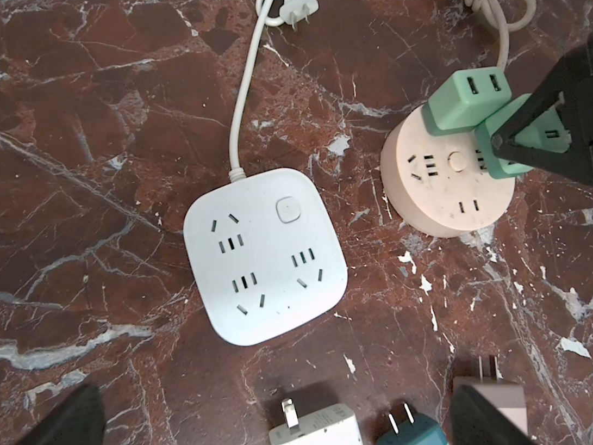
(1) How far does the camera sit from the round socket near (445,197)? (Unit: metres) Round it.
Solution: 0.28 m
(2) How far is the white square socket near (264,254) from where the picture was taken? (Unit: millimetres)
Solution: 243 mm
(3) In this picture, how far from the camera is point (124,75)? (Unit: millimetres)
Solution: 276 mm
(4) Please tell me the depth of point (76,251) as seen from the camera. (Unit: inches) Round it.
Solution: 10 in
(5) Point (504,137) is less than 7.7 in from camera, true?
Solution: no
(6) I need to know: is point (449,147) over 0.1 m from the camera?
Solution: yes
